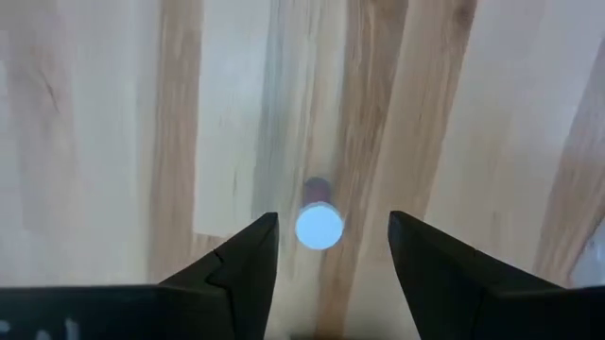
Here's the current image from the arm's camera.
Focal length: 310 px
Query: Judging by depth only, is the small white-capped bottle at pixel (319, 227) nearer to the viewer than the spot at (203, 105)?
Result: yes
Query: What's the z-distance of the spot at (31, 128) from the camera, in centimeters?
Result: ~21.8 centimeters
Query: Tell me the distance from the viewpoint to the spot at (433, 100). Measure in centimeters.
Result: ~21.2 centimeters
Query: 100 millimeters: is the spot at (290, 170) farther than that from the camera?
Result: yes
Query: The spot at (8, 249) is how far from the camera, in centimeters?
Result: ~24.3 centimeters
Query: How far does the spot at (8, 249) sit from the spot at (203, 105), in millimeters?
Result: ~201 millimeters
